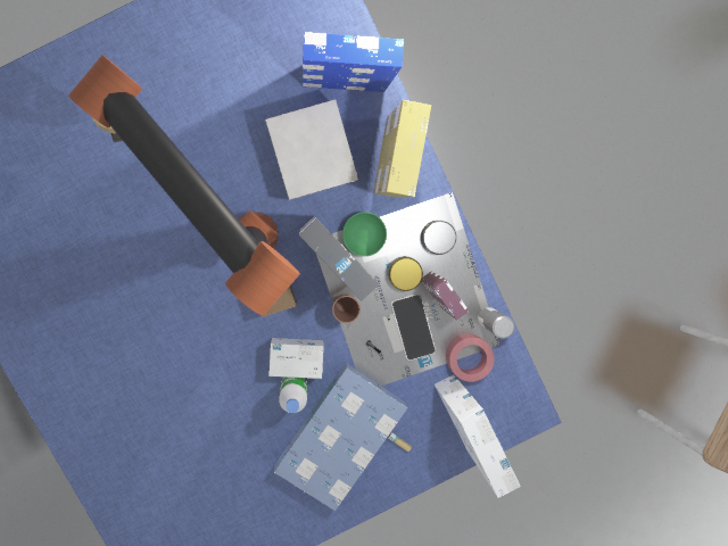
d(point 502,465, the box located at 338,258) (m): 0.58
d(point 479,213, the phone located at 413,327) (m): 1.00
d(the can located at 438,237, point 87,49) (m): 0.95
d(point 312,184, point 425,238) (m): 0.31
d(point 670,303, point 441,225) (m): 1.48
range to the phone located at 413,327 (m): 1.63
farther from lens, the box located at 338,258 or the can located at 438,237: can
